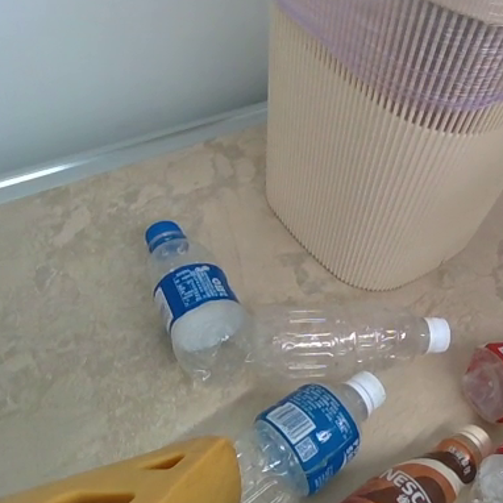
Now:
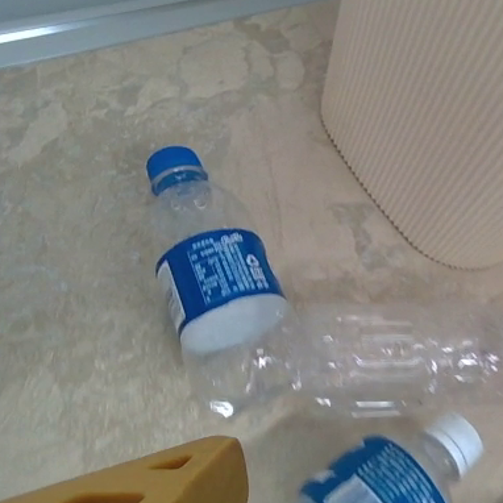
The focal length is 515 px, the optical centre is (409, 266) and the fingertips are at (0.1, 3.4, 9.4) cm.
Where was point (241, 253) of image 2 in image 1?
[208, 276]
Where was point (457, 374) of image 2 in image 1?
[362, 343]
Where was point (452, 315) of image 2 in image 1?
[357, 308]
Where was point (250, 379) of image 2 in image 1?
[219, 354]
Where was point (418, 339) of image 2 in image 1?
[332, 320]
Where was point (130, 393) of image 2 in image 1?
[138, 380]
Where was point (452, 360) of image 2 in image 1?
[358, 334]
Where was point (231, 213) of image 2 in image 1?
[202, 256]
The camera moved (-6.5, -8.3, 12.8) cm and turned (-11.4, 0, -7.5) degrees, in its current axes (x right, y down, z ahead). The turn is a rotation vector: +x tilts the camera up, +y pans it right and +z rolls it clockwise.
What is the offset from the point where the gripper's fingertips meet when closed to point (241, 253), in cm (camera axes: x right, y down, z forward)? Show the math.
Same point in image 1: (208, 276)
Lens distortion: small
With the camera's turn undone = (208, 276) rotated by (11.4, 0, 7.5) degrees = (211, 146)
Shift in y = 146 − 253 = -107 px
Pixels from centre = 146 − 266 = -120 px
Depth = (focal length × move down − pixels from centre × move ahead) / shift = (515 × (-8.3) − (-120) × 12.8) / (-107) = (-4274.5 − (-1536)) / (-107) = -2738.5 / (-107) = 25.6 cm
Right of the camera = (x − centre x) × depth / focal length = (241 − 409) × 25.6 / 515 = -8.4 cm
Down from the camera = (y − centre y) × depth / focal length = (253 − 266) × 25.6 / 515 = -0.6 cm
Offset = (right, down, depth) − fingertips = (-8.4, -0.6, 25.6) − (0.1, 3.4, 9.4) = (-8.5, -4.0, 16.2) cm
Between the fingers? no
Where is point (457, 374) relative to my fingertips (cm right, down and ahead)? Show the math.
Same point in image 1: (362, 343)
Lens distortion: small
With the camera's turn undone = (362, 343) rotated by (11.4, 0, 7.5) degrees = (360, 234)
Shift in y = 234 − 374 = -140 px
Pixels from centre = 234 − 266 = -32 px
Depth = (focal length × move down − pixels from centre × move ahead) / shift = (515 × (-8.3) − (-32) × 12.8) / (-140) = (-4274.5 − (-409.6)) / (-140) = -3864.9 / (-140) = 27.6 cm
Right of the camera = (x − centre x) × depth / focal length = (457 − 409) × 27.6 / 515 = 2.6 cm
Down from the camera = (y − centre y) × depth / focal length = (374 − 266) × 27.6 / 515 = 5.8 cm
Offset = (right, down, depth) − fingertips = (2.6, 5.8, 27.6) − (0.1, 3.4, 9.4) = (2.5, 2.4, 18.2) cm
Between the fingers? no
